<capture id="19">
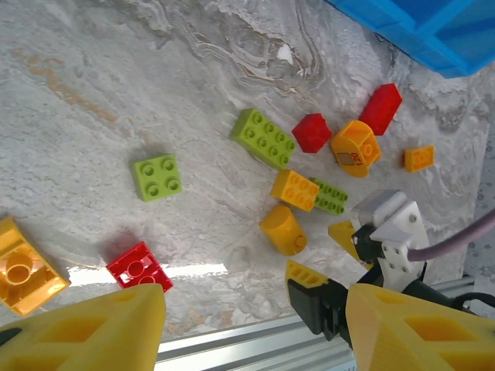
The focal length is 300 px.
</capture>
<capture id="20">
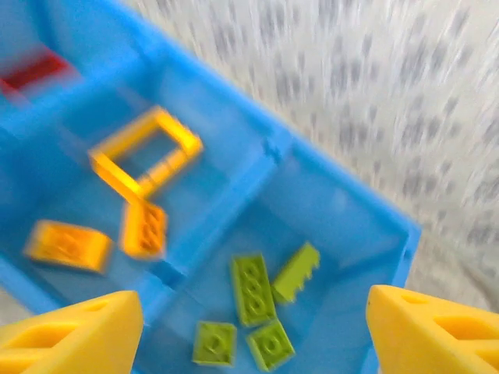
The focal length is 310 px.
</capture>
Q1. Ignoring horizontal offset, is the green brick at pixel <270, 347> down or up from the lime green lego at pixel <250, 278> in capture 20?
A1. Down.

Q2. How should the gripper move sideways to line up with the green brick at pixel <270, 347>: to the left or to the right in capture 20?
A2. Right.

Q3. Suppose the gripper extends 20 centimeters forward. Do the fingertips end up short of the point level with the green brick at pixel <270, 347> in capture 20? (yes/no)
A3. No.

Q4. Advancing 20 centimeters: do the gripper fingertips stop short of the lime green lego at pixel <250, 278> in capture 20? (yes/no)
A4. No.

